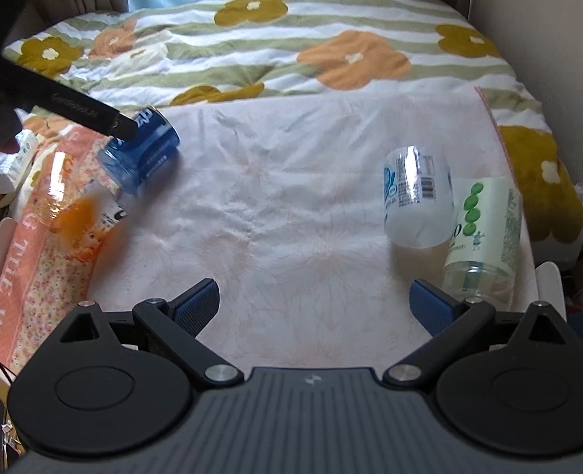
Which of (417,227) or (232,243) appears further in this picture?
(232,243)

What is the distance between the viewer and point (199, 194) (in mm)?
319

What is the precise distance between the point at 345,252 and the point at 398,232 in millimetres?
51

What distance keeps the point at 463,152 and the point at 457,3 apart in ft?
3.947

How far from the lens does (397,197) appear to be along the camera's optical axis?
23.6cm

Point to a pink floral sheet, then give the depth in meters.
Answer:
[291,211], 0.298 meters

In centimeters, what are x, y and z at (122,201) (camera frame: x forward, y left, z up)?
(32.8, 20.0, 3.7)

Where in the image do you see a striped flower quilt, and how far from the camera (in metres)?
(266, 47), 0.745 metres

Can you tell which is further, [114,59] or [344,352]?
[114,59]

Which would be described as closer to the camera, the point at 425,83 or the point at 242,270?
the point at 242,270

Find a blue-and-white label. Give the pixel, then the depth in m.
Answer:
(419, 198), 0.224 m

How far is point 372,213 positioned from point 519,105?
21.24 inches

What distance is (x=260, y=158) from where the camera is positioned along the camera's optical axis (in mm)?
331

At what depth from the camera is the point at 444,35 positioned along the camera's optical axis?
71.3cm

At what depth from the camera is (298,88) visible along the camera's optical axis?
642mm

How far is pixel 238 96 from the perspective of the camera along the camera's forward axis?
25.40 inches

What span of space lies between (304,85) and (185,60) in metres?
0.409

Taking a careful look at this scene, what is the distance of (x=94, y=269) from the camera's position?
11.53 inches

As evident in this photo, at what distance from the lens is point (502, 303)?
0.197 m

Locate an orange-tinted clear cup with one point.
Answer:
(82,211)

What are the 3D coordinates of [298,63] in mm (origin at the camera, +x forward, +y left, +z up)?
(698, -13, 433)
